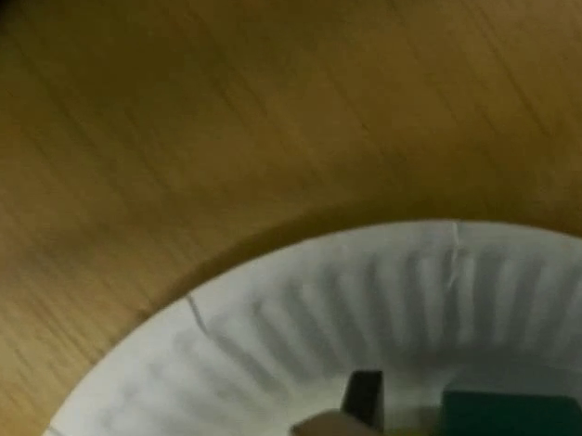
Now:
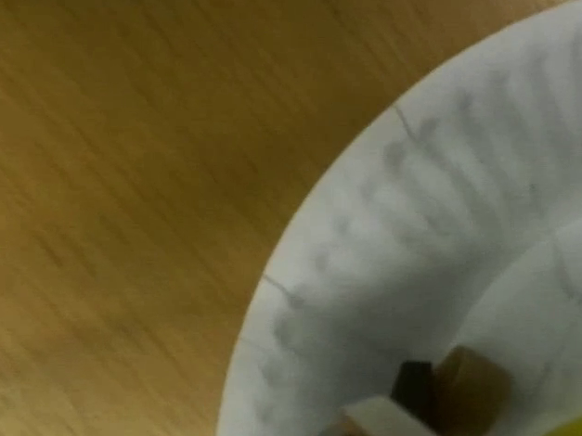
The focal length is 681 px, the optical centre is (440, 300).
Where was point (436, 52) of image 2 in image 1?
[253, 238]
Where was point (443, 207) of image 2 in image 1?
[239, 387]
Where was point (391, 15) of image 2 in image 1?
[212, 199]
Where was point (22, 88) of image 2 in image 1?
out of view
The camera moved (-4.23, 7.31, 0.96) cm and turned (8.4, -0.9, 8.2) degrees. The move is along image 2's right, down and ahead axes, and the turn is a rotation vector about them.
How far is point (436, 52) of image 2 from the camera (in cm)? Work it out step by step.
Same point in image 1: (253, 238)
Lens distortion: small
Without the rotation = (253, 238) rotated by (-8.4, 0.9, -8.2) degrees = (265, 364)
Disparity in y = 364 - 52 = 312 px
Pixels from centre = 364 - 300 = 64 px
Depth = (focal length * move down - pixels from centre * move ahead) / disparity = (681 * 7.31 - 64 * 0.96) / 312 = (4978.11 - 61.44) / 312 = 4916.67 / 312 = 15.8 cm
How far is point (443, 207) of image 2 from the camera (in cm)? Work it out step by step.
Same point in image 1: (239, 387)
Lens distortion: small
Without the rotation = (239, 387) rotated by (-8.4, 0.9, -8.2) degrees = (266, 518)
Disparity in y = 518 - 207 = 311 px
Pixels from centre = 518 - 300 = 218 px
Depth = (focal length * move down - pixels from centre * move ahead) / disparity = (681 * 7.31 - 218 * 0.96) / 311 = (4978.11 - 209.28) / 311 = 4768.83 / 311 = 15.3 cm
